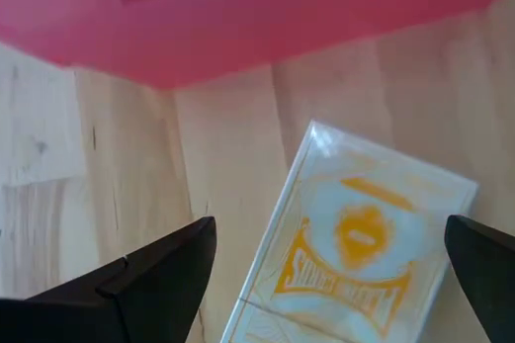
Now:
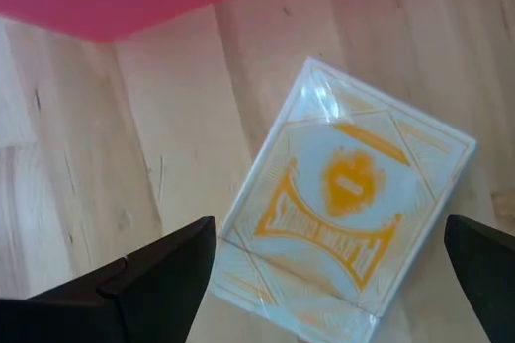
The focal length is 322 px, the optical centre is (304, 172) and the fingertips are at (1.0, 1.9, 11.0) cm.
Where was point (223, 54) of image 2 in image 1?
[276, 110]
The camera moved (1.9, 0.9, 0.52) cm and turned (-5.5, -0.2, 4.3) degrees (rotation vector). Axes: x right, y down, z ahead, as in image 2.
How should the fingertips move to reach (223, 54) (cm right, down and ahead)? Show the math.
Match in image 1: (276, 110)
Lens distortion: small
Without the rotation = (276, 110) rotated by (5.5, 0.2, -4.3) degrees = (271, 80)
Parallax in x = 271 - 223 = 48 px
Pixels from centre = 271 - 304 = -33 px
Depth = (focal length * move right - pixels from centre * move ahead) / parallax = (322 * 1.9 - (-33) * 0.52) / 48 = (611.8 - (-17.16)) / 48 = 628.96 / 48 = 13.1 cm
Right of the camera = (x - centre x) * depth / focal length = (223 - 304) * 13.1 / 322 = -3.3 cm
Down from the camera = (y - centre y) * depth / focal length = (54 - 172) * 13.1 / 322 = -4.8 cm
From the fingertips = (right, down, depth) - fingertips = (-3.3, -4.8, 13.1) - (1.0, 1.9, 11.0) = (-4.3, -6.7, 2.1) cm
Between the fingers? no
